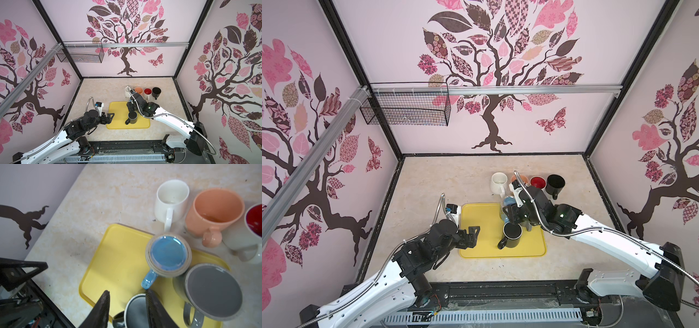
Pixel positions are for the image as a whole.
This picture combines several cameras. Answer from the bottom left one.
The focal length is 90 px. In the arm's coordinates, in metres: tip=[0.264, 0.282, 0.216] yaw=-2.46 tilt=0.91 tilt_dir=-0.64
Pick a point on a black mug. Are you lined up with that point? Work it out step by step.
Black mug: pixel (136, 313)
Going straight down, the gripper lands at: (142, 288)
Gap right in the image ~ -0.014 m
Gap up in the image ~ -0.039 m
Image right, in the arm's axes = (cos(yaw), sin(yaw)) = (cos(-2.46), sin(-2.46)) = (-0.777, -0.630)
Image up, in the arm's axes = (-sin(yaw), cos(yaw)) = (0.630, -0.777)
Move = gap right * image right + gap up * image up = -0.014 * (-0.777, -0.630) + (-0.039) * (0.630, -0.777) = (-0.014, 0.039) m
New position = tip + move = (0.264, 0.282) + (-0.014, 0.039) = (0.250, 0.321) m
Distance to move = sqrt((-0.014)**2 + 0.039**2) = 0.041 m
Lined up (within 0.02 m)? 0.041 >= 0.02, so no
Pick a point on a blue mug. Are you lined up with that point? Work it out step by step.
Blue mug: pixel (167, 255)
Going straight down, the gripper lands at: (142, 288)
Gap right in the image ~ 0.057 m
Gap up in the image ~ 0.056 m
Image right, in the arm's axes = (cos(yaw), sin(yaw)) = (cos(-2.46), sin(-2.46)) = (-0.777, -0.630)
Image up, in the arm's axes = (-sin(yaw), cos(yaw)) = (0.630, -0.777)
Move = gap right * image right + gap up * image up = 0.057 * (-0.777, -0.630) + 0.056 * (0.630, -0.777) = (-0.009, -0.079) m
New position = tip + move = (0.264, 0.282) + (-0.009, -0.079) = (0.255, 0.203) m
Distance to move = sqrt((-0.009)**2 + (-0.079)**2) = 0.080 m
Lined up (within 0.02 m)? 0.080 >= 0.02, so no
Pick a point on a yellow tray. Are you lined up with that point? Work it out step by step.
Yellow tray: pixel (113, 251)
Going straight down, the gripper lands at: (142, 288)
Gap right in the image ~ -0.108 m
Gap up in the image ~ 0.111 m
Image right, in the arm's axes = (cos(yaw), sin(yaw)) = (cos(-2.46), sin(-2.46)) = (-0.777, -0.630)
Image up, in the arm's axes = (-sin(yaw), cos(yaw)) = (0.630, -0.777)
Move = gap right * image right + gap up * image up = -0.108 * (-0.777, -0.630) + 0.111 * (0.630, -0.777) = (0.154, -0.018) m
New position = tip + move = (0.264, 0.282) + (0.154, -0.018) = (0.418, 0.264) m
Distance to move = sqrt(0.154**2 + (-0.018)**2) = 0.155 m
Lined up (within 0.02 m)? 0.155 >= 0.02, so no
